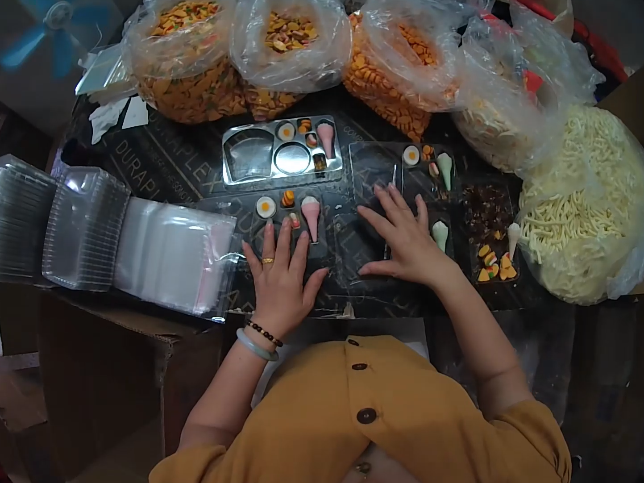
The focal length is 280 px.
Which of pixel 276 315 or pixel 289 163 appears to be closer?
pixel 276 315

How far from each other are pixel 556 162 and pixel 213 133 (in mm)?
664

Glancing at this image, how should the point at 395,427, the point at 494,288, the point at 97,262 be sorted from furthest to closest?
the point at 494,288
the point at 97,262
the point at 395,427

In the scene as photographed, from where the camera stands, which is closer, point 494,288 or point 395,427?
point 395,427

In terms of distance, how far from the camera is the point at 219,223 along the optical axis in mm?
422

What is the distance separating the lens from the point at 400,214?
15.26 inches

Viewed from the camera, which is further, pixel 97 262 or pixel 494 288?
pixel 494 288

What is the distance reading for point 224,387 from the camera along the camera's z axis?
1.046 ft

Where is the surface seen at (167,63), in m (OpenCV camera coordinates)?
(-0.228, -0.272, 0.301)

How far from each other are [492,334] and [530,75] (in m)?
0.460

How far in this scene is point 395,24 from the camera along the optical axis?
0.306 m

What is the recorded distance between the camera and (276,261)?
375 mm

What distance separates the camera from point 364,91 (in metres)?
0.417

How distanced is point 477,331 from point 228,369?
0.348m

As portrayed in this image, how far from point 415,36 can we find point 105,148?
2.312ft

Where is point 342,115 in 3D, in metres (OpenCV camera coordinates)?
(0.041, -0.234, 0.471)

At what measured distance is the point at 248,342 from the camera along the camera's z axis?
0.344 meters

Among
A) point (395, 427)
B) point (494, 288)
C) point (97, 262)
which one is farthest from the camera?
point (494, 288)

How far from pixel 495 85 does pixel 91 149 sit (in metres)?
0.769

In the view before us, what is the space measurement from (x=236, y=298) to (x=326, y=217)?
19.0 cm

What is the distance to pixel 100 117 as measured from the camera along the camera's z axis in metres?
0.447

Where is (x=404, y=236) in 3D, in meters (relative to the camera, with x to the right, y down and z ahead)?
(0.113, -0.007, 0.368)

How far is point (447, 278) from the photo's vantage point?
13.48 inches
